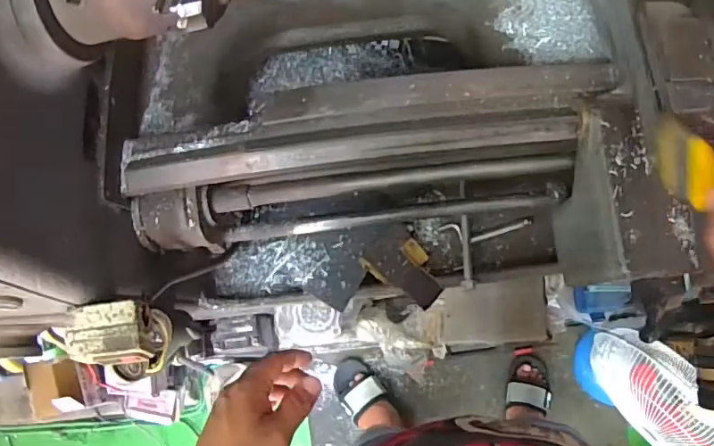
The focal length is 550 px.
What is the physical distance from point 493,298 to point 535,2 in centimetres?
59.4

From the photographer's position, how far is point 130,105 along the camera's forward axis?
59.0cm

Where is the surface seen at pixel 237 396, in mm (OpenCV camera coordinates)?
(-102, 138, 425)

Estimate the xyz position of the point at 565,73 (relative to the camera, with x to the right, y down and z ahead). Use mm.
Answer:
(207, -155, 514)

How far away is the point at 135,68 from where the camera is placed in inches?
23.25

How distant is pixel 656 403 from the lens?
0.829m

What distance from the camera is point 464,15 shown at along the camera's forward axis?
0.683 metres

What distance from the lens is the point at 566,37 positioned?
57.3 cm

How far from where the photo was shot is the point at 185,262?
0.701 metres

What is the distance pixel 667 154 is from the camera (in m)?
0.368

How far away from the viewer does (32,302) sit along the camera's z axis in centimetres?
45.8

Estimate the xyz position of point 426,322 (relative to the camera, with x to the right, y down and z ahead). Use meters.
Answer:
(0.145, 0.211, 1.147)

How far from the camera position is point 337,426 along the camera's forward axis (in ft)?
4.403
